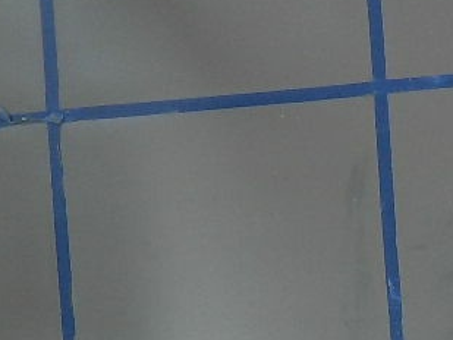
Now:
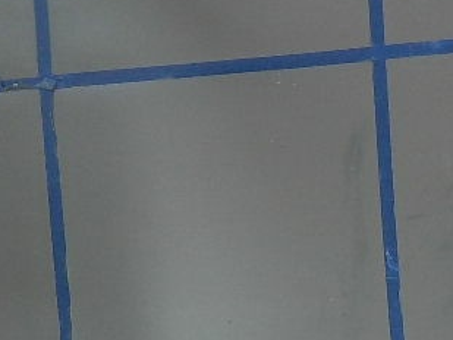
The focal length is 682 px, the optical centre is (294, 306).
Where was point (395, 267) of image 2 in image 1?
[397, 297]
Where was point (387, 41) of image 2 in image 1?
[389, 76]
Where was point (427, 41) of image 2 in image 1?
[427, 76]
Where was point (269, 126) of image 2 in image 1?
[272, 159]
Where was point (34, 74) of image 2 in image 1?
[42, 108]
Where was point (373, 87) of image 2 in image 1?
[374, 120]
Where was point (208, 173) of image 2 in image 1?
[213, 205]
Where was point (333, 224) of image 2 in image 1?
[335, 255]
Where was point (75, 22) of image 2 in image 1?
[83, 58]
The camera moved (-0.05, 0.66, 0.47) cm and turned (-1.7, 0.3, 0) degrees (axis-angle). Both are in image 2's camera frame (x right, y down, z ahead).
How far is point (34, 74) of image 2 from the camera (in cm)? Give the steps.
Match in image 1: (42, 108)
Lens distortion: small
Corrected for the turn = (42, 108) rotated by (1.7, -0.3, 0) degrees = (36, 85)
Disparity in y = 85 - 74 = 11 px
Pixels from centre = 85 - 306 = -221 px
Depth = (focal length * move down - pixels from centre * move ahead) / disparity = (682 * 0.66 - (-221) * 0.47) / 11 = (450.12 - (-103.87)) / 11 = 553.99 / 11 = 50.4 cm
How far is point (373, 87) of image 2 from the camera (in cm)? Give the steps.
Match in image 1: (374, 120)
Lens distortion: small
Corrected for the turn = (374, 120) rotated by (1.7, -0.3, 0) degrees = (371, 98)
Disparity in y = 98 - 87 = 11 px
Pixels from centre = 98 - 306 = -208 px
Depth = (focal length * move down - pixels from centre * move ahead) / disparity = (682 * 0.66 - (-208) * 0.47) / 11 = (450.12 - (-97.76)) / 11 = 547.88 / 11 = 49.8 cm
